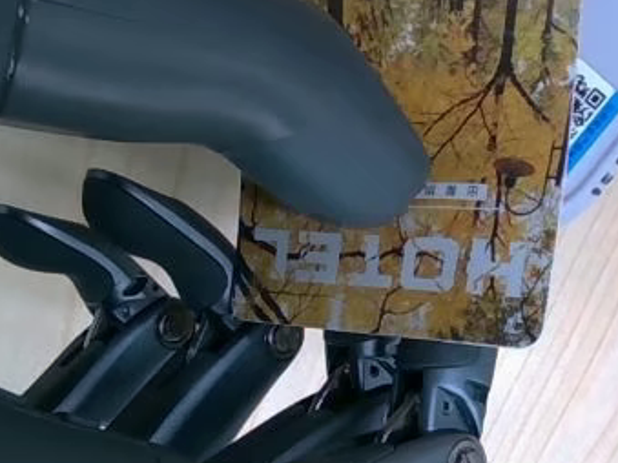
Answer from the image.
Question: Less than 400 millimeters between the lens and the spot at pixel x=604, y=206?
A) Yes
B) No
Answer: A) Yes

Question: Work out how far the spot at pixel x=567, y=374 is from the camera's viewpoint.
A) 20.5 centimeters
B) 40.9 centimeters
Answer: A) 20.5 centimeters

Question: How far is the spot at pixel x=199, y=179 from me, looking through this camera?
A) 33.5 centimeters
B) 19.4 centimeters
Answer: B) 19.4 centimeters

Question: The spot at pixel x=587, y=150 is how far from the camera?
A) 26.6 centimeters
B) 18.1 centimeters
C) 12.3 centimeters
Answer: B) 18.1 centimeters

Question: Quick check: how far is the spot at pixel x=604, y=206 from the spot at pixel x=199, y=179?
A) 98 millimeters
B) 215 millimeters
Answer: A) 98 millimeters

